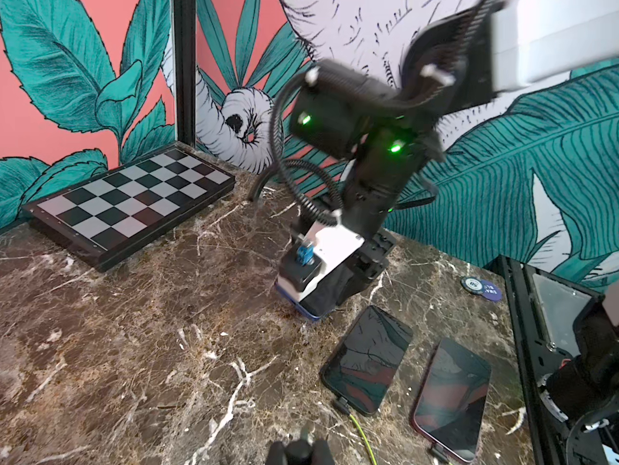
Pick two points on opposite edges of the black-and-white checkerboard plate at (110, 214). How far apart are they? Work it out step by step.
Real size: about 28.2 cm
Edges: (56, 240), (224, 171)
Size in pixels = sqrt((224 - 56)^2 + (240 - 171)^2) = 182 px
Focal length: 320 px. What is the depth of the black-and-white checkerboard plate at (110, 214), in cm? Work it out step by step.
Depth = focal length * real size / size in pixels = 320 * 28.2 / 182 = 49.6 cm
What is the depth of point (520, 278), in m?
0.617
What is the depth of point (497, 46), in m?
0.219
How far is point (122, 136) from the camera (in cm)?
61.1
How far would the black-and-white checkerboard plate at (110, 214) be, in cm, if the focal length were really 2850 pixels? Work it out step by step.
Depth = focal length * real size / size in pixels = 2850 * 28.2 / 182 = 441.6 cm
